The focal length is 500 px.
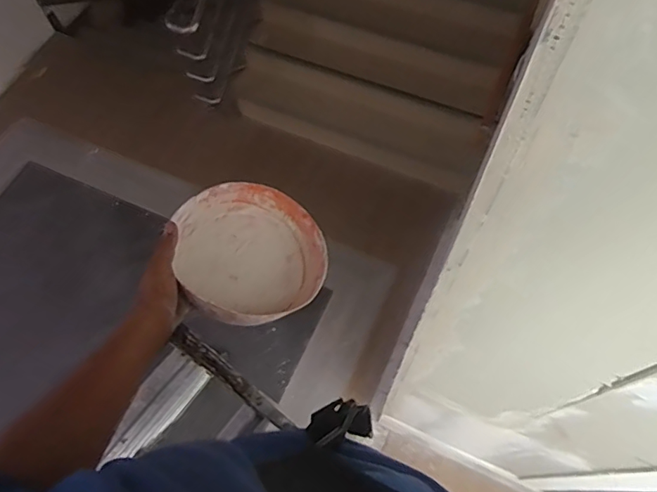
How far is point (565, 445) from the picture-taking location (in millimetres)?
1350

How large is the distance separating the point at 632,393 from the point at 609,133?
0.635 m

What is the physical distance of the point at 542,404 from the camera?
3.819 ft

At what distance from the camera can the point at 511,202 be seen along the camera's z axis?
1.886 ft

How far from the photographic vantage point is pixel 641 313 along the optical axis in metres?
0.690

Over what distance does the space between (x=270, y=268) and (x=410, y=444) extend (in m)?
1.806

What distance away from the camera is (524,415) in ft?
4.247

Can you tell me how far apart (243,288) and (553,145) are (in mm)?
414

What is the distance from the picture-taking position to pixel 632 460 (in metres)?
1.154

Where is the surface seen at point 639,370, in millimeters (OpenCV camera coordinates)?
(496, 198, 797)

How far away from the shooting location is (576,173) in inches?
19.31

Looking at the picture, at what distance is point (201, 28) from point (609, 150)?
2.593 m

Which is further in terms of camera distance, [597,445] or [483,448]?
[483,448]

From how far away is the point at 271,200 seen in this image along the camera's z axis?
71.9 cm

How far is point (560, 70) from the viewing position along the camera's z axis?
407mm

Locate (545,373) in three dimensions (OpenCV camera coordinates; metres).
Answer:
(0.452, 0.266, 1.043)

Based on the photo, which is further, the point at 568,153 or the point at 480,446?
the point at 480,446

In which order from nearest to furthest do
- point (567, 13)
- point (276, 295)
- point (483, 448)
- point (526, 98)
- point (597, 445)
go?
point (567, 13) < point (526, 98) < point (276, 295) < point (597, 445) < point (483, 448)

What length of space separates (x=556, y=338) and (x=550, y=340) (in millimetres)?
13

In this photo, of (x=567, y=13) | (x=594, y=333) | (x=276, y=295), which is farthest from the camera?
(x=594, y=333)

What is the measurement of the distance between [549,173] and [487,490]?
219.1 centimetres

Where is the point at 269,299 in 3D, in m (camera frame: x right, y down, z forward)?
(-0.080, 0.073, 0.678)

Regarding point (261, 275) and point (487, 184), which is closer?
point (487, 184)
